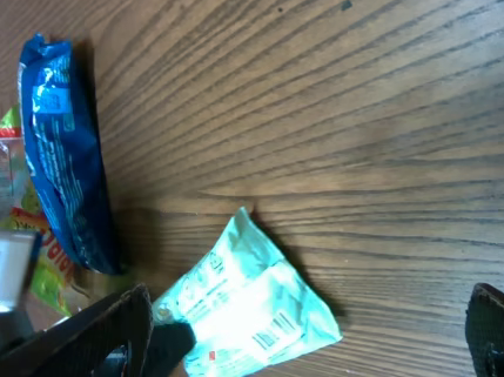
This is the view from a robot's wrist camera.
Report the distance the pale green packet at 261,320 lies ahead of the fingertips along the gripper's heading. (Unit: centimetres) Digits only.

8.5

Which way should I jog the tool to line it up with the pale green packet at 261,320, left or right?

left

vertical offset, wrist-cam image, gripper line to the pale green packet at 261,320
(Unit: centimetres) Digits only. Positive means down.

9.6

